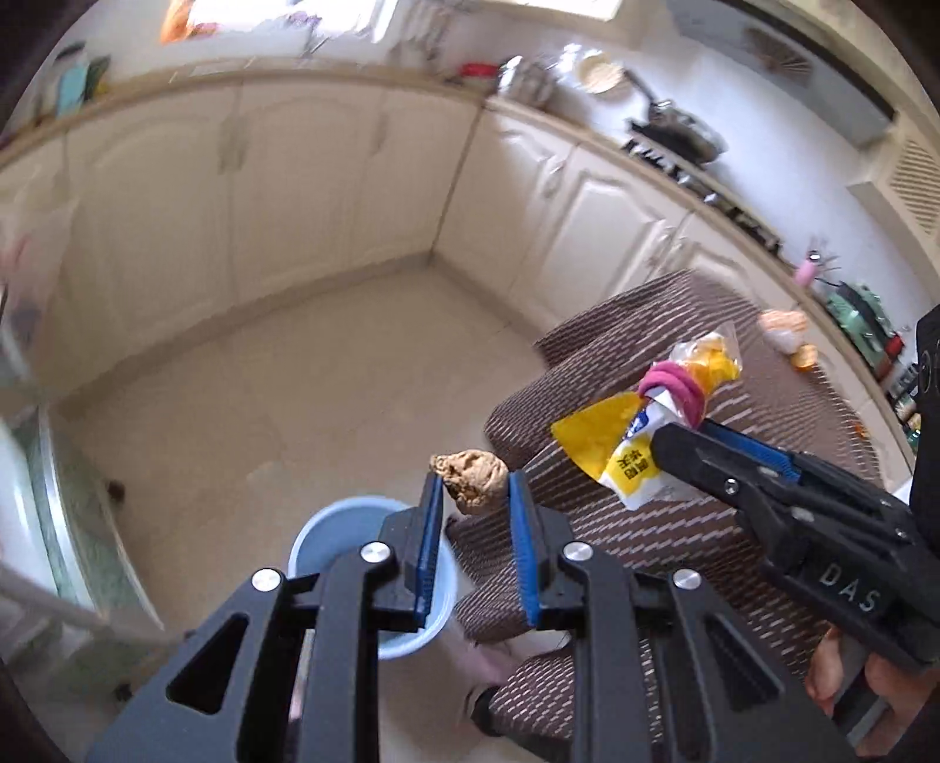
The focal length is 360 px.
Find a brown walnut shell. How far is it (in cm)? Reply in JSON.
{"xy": [472, 479], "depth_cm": 12.3}
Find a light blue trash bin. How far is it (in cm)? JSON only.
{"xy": [318, 537], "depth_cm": 48.4}
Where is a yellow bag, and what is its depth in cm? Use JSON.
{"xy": [606, 438], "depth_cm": 13.4}
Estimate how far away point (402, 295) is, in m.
1.305
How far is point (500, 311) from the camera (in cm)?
139.1
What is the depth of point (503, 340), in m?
1.320
